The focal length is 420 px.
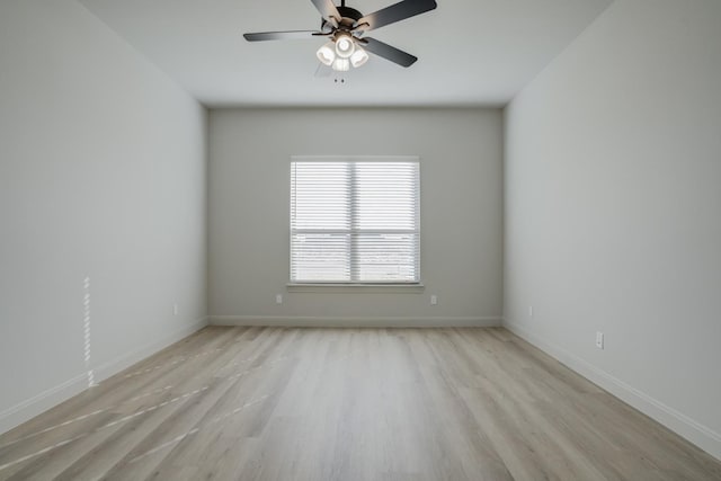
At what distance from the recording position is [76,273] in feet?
9.96

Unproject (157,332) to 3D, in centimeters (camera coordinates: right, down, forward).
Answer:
(-205, 93, 421)

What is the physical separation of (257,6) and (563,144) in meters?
2.88

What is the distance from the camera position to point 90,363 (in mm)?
3195

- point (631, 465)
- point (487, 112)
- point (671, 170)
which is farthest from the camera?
point (487, 112)

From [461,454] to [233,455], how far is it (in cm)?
117

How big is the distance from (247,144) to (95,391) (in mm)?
3412

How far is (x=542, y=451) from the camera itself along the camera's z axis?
2.19 m

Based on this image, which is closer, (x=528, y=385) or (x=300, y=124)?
(x=528, y=385)

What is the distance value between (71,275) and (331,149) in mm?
3341

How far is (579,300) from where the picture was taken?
11.7 ft

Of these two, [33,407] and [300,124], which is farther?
[300,124]

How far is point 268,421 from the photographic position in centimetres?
255

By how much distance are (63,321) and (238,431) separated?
60.9 inches

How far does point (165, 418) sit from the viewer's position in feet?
8.53

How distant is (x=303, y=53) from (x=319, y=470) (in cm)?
342

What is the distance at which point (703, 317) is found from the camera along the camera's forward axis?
2.29 m

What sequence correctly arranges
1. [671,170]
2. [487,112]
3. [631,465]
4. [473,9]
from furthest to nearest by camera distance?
[487,112], [473,9], [671,170], [631,465]

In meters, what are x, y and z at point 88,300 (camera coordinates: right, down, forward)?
(-2.06, 0.45, 3.17)

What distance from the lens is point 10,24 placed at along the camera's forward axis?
2514 mm

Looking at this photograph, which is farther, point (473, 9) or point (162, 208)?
point (162, 208)

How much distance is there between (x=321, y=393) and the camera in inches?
120

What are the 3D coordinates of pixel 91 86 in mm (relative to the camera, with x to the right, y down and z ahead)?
(-2081, -1195, 3234)
